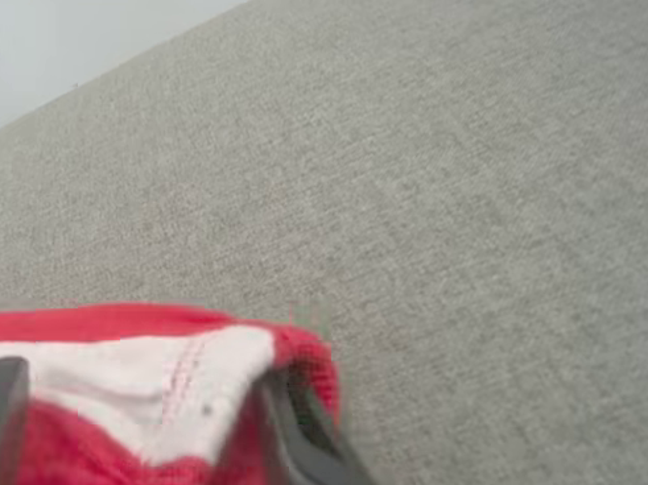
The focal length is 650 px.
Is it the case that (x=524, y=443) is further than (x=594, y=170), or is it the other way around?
(x=594, y=170)

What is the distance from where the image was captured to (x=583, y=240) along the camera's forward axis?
5.10 inches

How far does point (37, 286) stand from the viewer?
0.537ft

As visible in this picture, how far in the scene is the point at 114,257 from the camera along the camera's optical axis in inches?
6.52

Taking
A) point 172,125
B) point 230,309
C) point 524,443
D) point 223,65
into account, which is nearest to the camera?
point 524,443

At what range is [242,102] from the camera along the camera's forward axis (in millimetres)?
211

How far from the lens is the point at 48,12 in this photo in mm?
432

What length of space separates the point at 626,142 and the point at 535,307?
1.75 inches

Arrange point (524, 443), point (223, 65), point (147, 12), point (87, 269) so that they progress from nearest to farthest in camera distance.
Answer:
point (524, 443) → point (87, 269) → point (223, 65) → point (147, 12)

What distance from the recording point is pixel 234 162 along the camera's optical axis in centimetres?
18.3

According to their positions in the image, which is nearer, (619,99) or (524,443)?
(524,443)

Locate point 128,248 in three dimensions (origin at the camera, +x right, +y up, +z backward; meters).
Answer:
(-0.050, -0.001, -0.166)

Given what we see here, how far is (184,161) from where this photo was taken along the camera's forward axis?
7.56 inches

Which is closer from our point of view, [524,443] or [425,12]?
[524,443]

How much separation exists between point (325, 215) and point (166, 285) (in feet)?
0.13

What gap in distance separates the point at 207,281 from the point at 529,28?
0.11 m

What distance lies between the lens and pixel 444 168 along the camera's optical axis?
155 millimetres

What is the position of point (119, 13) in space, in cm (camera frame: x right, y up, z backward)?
(-13.6, 15.3, -44.6)

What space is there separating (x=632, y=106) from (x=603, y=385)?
2.77 inches

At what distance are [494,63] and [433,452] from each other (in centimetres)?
11.1

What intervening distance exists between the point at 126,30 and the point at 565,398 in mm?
420

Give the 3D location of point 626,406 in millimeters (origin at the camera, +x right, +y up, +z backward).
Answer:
(43, -24, -104)

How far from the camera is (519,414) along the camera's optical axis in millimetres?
107
